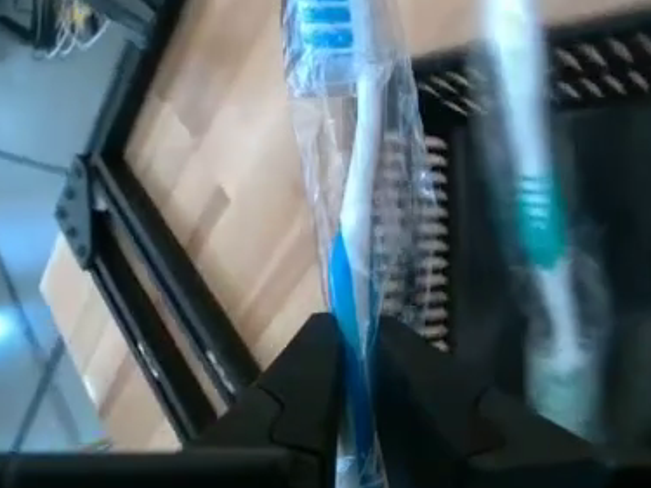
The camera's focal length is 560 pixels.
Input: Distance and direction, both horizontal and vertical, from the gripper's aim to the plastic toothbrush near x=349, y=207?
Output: left by 1 millimetre, up by 25 millimetres
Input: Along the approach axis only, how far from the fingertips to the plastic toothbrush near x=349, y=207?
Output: approximately 10 millimetres
